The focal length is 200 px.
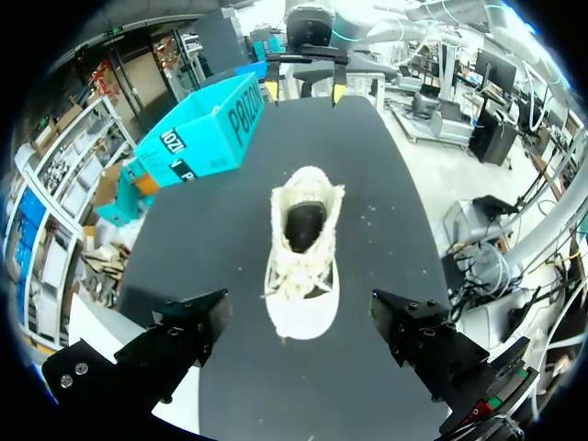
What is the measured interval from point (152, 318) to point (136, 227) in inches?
56.41

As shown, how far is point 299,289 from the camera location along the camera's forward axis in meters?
0.20

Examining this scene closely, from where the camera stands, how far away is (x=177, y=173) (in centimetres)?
43.5

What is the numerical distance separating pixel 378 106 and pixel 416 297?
4.591 ft

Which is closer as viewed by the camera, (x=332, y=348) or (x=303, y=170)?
(x=332, y=348)

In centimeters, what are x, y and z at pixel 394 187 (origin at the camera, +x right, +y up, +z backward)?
(18.3, 7.3, -33.9)

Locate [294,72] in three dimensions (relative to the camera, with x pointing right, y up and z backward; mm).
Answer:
(-35, 1027, -999)

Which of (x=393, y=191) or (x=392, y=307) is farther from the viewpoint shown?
(x=393, y=191)

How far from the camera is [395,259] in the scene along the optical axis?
267 mm

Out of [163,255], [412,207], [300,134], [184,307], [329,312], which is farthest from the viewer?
[300,134]

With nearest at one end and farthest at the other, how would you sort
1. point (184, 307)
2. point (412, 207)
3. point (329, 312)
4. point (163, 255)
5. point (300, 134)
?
point (184, 307) → point (329, 312) → point (412, 207) → point (163, 255) → point (300, 134)

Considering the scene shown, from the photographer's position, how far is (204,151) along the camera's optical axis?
1.272 ft

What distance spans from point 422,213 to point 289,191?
23.9cm

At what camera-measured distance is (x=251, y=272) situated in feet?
0.97

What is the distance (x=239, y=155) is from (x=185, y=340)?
45.0 cm

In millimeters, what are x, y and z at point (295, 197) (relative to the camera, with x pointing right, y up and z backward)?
(-6, 38, -256)

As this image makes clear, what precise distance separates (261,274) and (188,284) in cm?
14.4

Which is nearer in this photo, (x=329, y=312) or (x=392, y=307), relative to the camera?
(x=392, y=307)

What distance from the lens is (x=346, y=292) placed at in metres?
0.26

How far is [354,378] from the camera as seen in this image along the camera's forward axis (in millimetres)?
188

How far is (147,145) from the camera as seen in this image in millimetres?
342

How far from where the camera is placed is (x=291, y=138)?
47.7cm

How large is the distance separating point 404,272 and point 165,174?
0.59 metres
